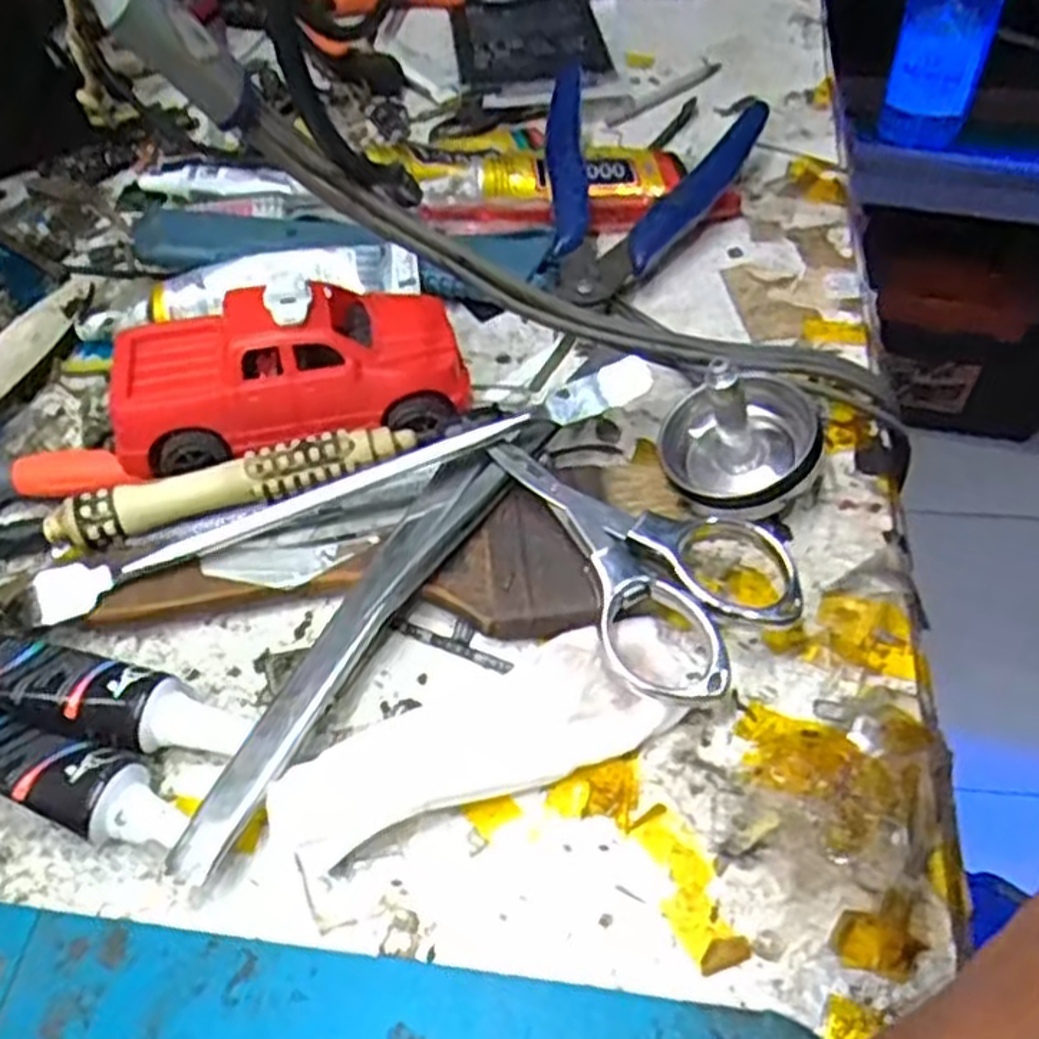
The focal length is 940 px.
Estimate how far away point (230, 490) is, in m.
0.24
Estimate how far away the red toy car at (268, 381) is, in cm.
25.7
